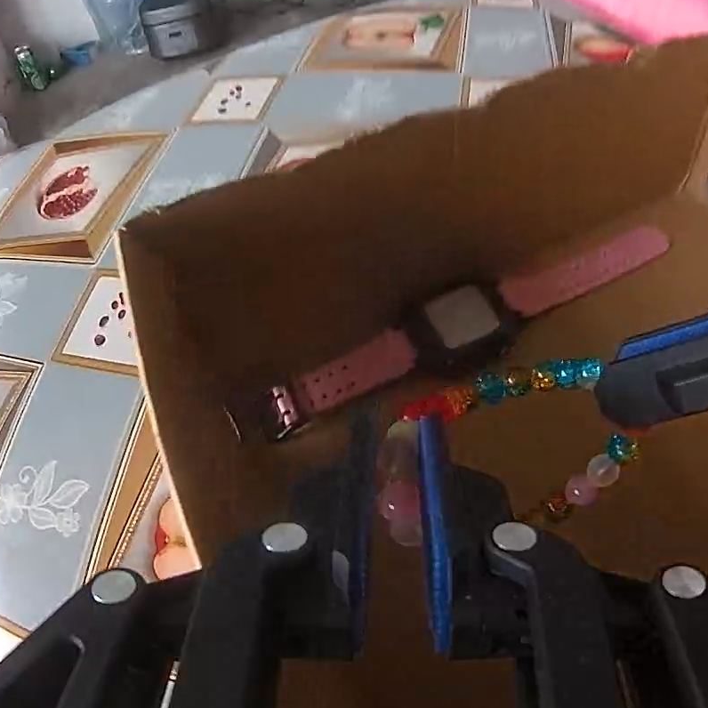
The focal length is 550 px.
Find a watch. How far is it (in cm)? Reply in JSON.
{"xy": [448, 334], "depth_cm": 23.9}
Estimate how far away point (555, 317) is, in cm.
25.5
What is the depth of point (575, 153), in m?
0.24
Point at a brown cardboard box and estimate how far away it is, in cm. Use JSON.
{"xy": [251, 283], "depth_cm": 20.5}
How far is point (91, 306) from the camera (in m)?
0.28
